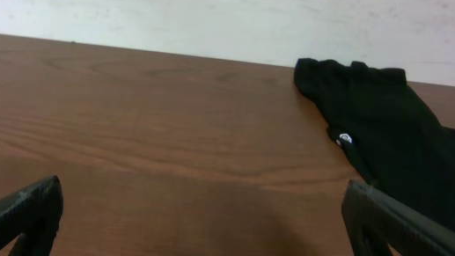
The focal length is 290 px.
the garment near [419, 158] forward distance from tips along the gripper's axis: 232 millimeters
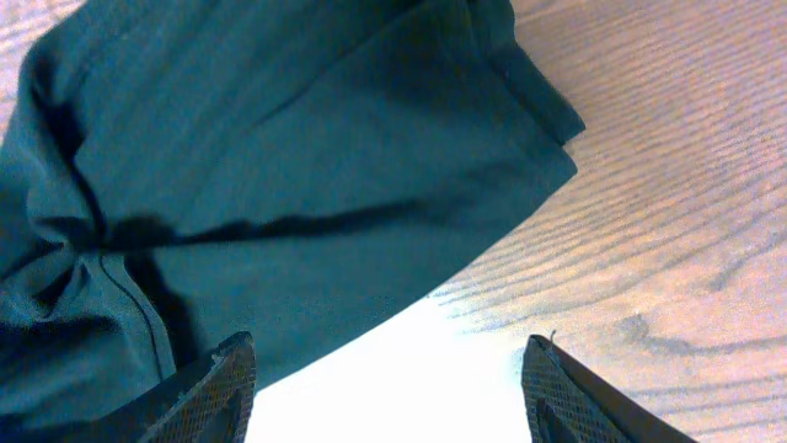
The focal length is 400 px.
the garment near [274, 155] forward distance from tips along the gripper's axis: 152 millimeters
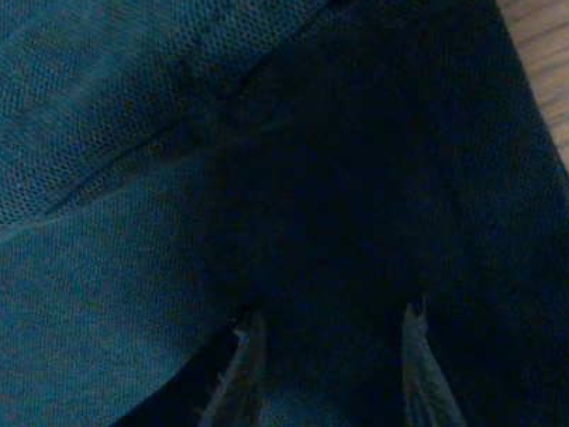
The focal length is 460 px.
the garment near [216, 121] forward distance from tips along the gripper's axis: 19 millimeters
